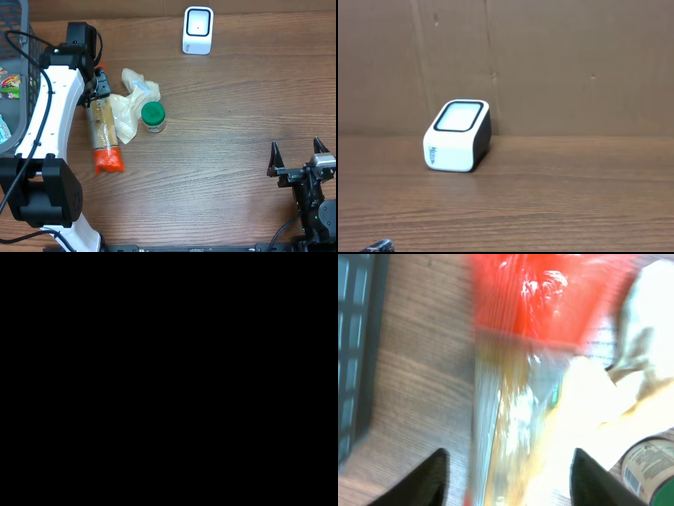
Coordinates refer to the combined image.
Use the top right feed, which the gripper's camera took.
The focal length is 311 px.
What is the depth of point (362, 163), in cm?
55.6
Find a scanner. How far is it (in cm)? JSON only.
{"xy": [458, 136], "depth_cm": 50.0}
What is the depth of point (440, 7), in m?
0.560
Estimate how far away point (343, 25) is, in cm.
59.2
